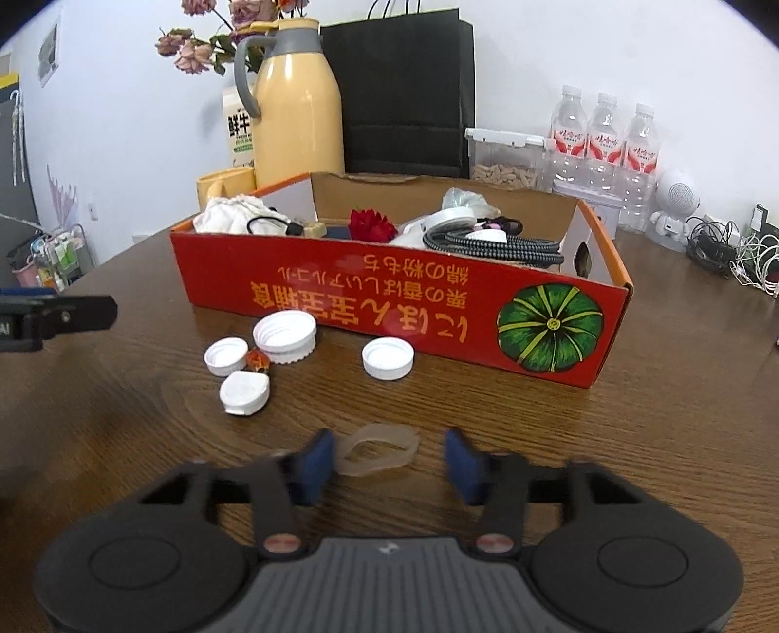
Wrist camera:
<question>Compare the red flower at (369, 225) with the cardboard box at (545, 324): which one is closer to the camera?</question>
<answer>The cardboard box.</answer>
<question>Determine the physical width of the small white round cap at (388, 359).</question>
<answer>Approx. 1.2 inches.</answer>
